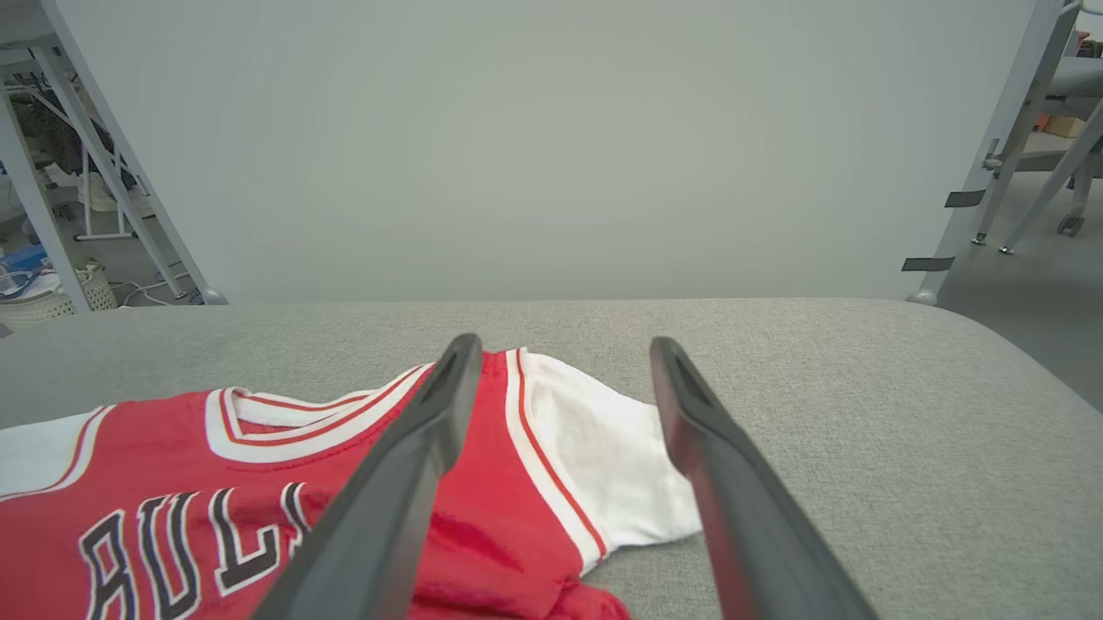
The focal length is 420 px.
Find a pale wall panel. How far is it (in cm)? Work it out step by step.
Pixel: (551, 146)
Edge pixels: (136, 152), (975, 152)
Apparent span = 975 - 136 = 839 px
Actual span ~ 116.0 cm
Depth = focal length * actual span / apparent span = 420 * 116.0 / 839 = 58.1 cm
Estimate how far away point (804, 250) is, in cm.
57.5
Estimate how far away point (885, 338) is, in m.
0.33
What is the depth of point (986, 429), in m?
0.25
